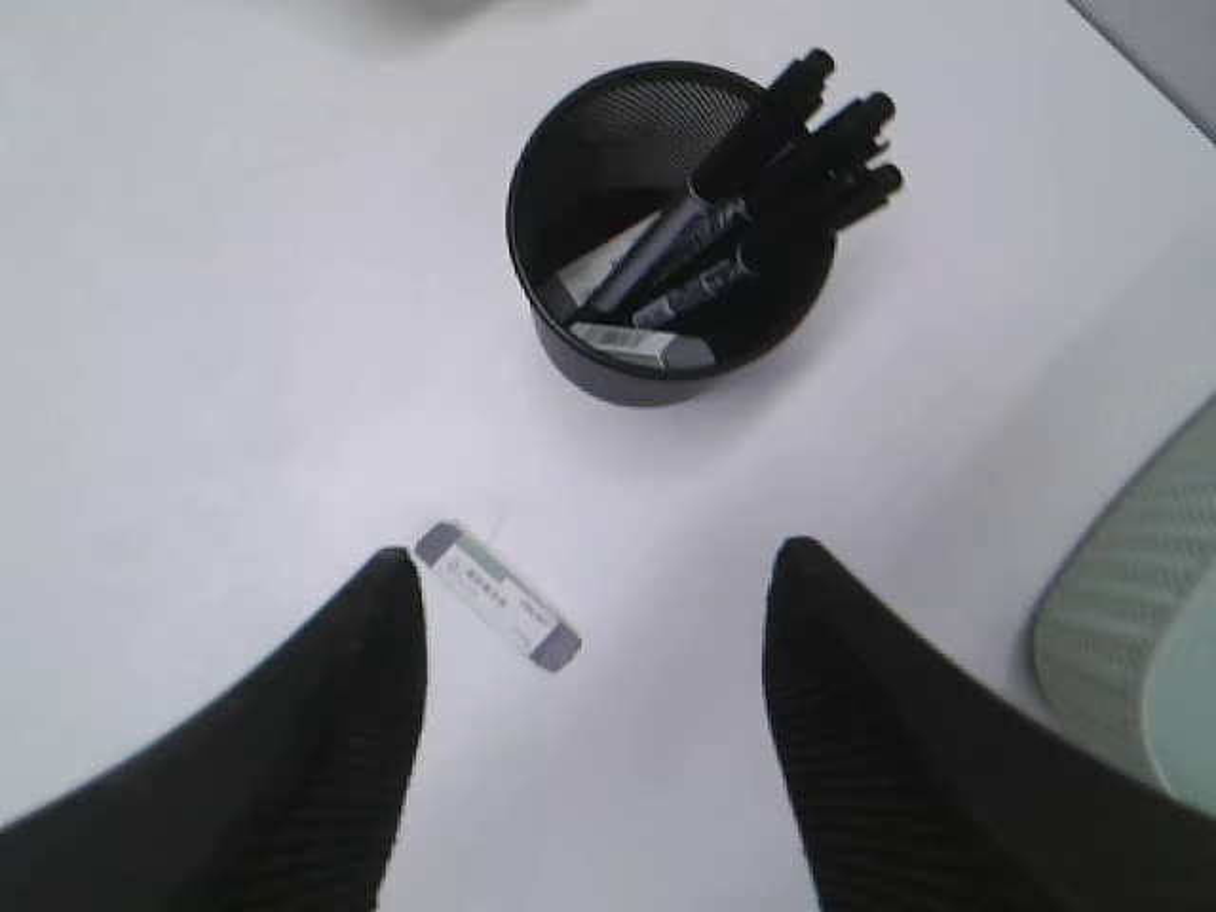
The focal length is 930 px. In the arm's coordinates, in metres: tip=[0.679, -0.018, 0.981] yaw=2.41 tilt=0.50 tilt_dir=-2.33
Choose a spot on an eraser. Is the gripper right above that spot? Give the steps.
Eraser: at (639, 342)
Spot straight below the gripper: (583, 537)
Error right in the picture ≈ 0.014 m
Error up in the picture ≈ 0.057 m
Picture right, in the arm's axes = (cos(yaw), sin(yaw)) = (cos(2.41), sin(2.41)) = (-0.744, 0.668)
Picture up, in the arm's axes = (-sin(yaw), cos(yaw)) = (-0.668, -0.744)
Move = error right × picture right + error up × picture up = 0.014 × (-0.744, 0.668) + 0.057 × (-0.668, -0.744) = (-0.048, -0.033) m
New position = tip + move = (0.679, -0.018) + (-0.048, -0.033) = (0.631, -0.051) m
Distance to move = √((-0.048)² + (-0.033)²) = 0.058 m
Lined up (within 0.02 m)? 0.058 ≥ 0.02, so no
